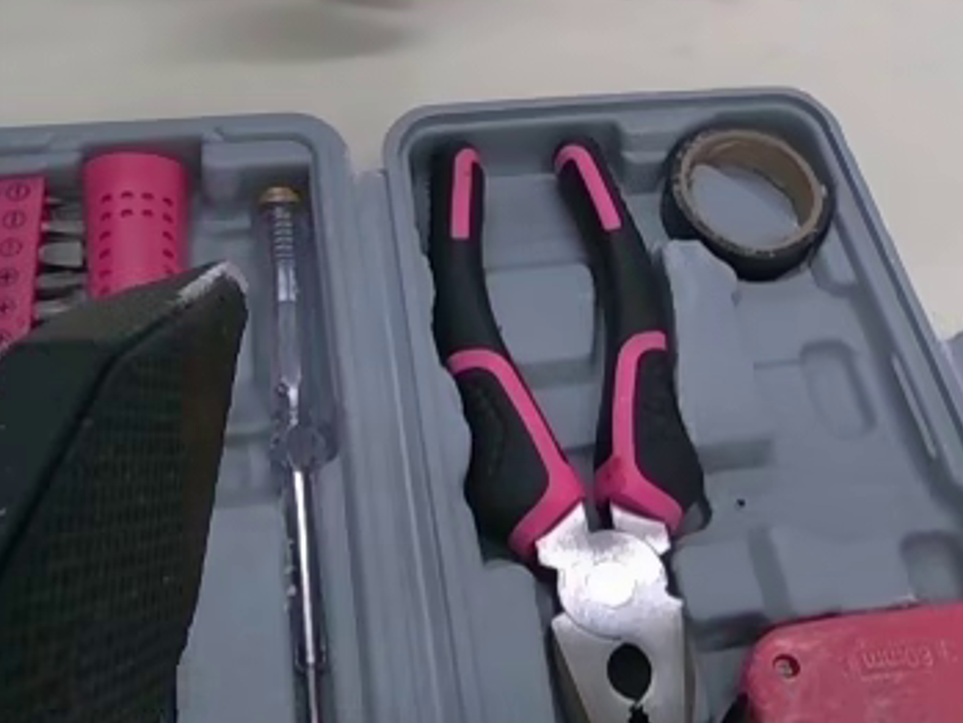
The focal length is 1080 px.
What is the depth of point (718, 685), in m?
0.21
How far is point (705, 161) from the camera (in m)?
0.28
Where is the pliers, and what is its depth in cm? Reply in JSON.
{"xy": [624, 671], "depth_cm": 19.9}
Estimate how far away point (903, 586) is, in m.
0.22
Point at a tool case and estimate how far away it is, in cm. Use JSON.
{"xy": [862, 470], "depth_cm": 23.5}
